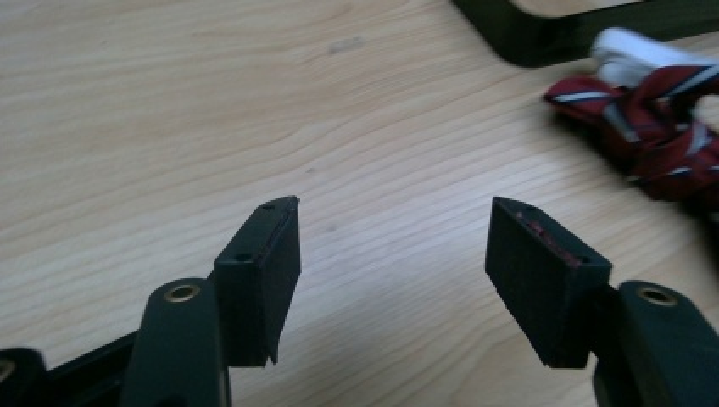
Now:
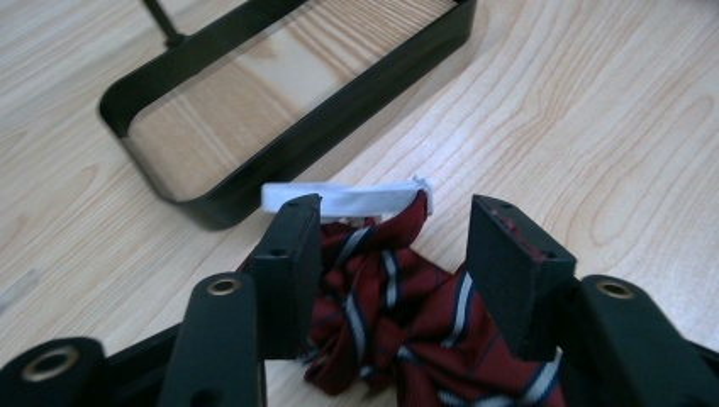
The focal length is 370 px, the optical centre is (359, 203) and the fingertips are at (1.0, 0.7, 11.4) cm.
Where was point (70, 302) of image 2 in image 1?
[390, 66]
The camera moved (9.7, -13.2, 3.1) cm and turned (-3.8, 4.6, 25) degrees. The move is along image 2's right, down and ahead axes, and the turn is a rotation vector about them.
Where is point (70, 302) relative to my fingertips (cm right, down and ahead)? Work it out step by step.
Match in image 1: (390, 66)
Lens distortion: small
Without the rotation = (390, 66) rotated by (3.8, -4.6, -25) degrees = (294, 44)
Shift in y = 44 - 302 = -258 px
Pixels from centre = 44 - 203 = -159 px
Depth = (focal length × move down - pixels from centre × move ahead) / shift = (370 × (-13.2) - (-159) × 3.1) / (-258) = (-4884 - (-492.9)) / (-258) = -4391.1 / (-258) = 17.0 cm
Right of the camera ≈ -13.5 cm
Down from the camera ≈ 4.6 cm
From the fingertips = (right, down, depth) - fingertips = (-13.5, 4.6, 17.0) - (1.0, 0.7, 11.4) = (-14.5, 3.9, 5.6) cm
Would the fingertips close on that exact spot? no
